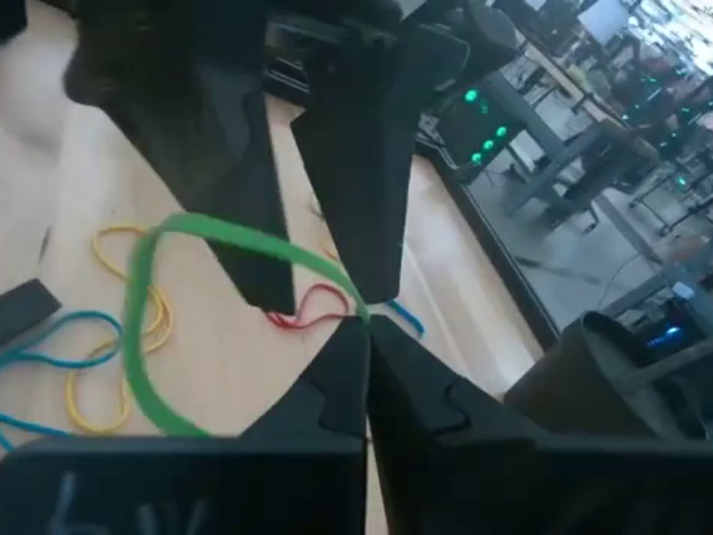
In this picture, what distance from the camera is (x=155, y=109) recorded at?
115 millimetres

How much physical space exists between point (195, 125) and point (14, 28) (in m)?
0.058

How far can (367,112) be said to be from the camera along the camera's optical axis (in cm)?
14.7

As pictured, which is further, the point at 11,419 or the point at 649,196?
the point at 649,196

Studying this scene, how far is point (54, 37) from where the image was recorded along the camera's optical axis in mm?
380

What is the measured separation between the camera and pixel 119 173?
0.328m

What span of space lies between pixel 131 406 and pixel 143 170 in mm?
187

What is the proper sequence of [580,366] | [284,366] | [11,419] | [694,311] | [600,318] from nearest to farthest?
[11,419], [284,366], [580,366], [600,318], [694,311]

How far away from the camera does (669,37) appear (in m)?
3.484

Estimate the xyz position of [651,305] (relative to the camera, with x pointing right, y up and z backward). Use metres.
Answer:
(1.905, -0.246, -3.303)

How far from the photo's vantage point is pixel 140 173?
1.115 ft

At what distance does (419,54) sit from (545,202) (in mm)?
3890

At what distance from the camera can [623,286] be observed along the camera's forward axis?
360.7cm

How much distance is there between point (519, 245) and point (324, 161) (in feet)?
10.813

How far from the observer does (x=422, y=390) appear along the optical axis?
7.3cm

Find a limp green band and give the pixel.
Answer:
[135,321]

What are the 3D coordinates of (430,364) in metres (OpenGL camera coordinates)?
(0.012, -0.016, -0.082)

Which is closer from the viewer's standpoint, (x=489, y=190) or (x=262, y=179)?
(x=262, y=179)
